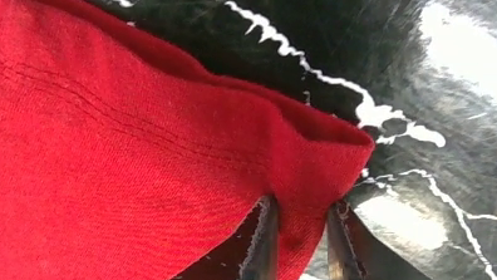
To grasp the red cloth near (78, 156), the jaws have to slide left.
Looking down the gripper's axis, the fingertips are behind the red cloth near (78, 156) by 0.012m.
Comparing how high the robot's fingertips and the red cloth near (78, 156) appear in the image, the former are lower.
